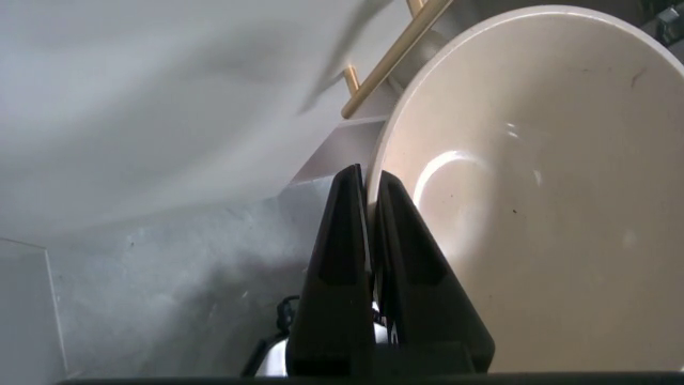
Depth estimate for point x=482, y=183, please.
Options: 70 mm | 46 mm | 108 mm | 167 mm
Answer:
167 mm
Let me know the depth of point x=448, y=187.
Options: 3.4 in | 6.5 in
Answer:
6.5 in
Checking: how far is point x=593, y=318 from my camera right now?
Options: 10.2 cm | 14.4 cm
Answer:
14.4 cm
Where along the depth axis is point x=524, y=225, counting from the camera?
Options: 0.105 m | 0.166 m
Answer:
0.166 m
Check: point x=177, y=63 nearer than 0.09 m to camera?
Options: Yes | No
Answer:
No
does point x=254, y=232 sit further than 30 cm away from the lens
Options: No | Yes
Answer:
Yes
